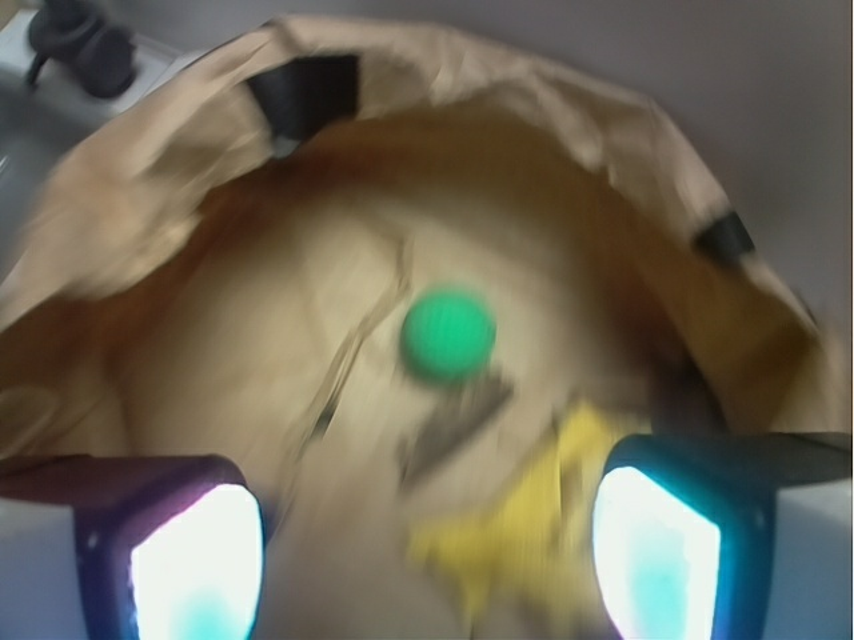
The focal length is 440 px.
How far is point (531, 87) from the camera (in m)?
0.150
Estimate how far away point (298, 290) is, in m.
0.209
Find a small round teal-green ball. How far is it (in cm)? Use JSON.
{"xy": [449, 326], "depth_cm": 18.9}
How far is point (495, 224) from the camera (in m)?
0.226
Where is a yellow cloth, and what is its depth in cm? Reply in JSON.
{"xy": [523, 550], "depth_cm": 18.2}
